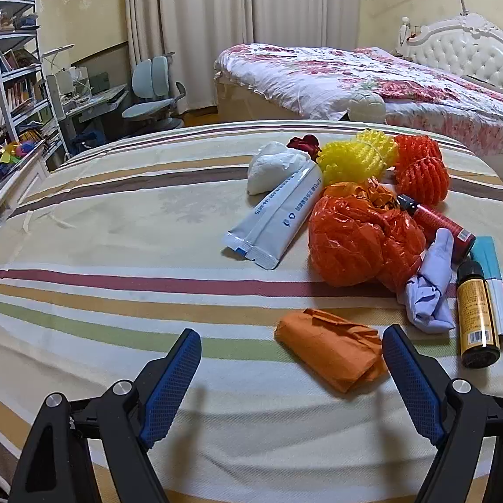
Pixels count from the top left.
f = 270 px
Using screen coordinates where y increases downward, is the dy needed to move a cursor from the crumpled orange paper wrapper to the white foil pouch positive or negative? Negative.
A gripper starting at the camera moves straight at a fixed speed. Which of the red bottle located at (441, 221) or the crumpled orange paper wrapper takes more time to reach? The red bottle.
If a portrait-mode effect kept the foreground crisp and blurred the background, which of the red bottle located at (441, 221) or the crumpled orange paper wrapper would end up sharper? The crumpled orange paper wrapper.
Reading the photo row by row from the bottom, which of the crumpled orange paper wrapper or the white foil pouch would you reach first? The crumpled orange paper wrapper.
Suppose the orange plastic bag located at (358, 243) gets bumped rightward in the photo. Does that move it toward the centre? No.
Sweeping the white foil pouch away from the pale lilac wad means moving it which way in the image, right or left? Left.
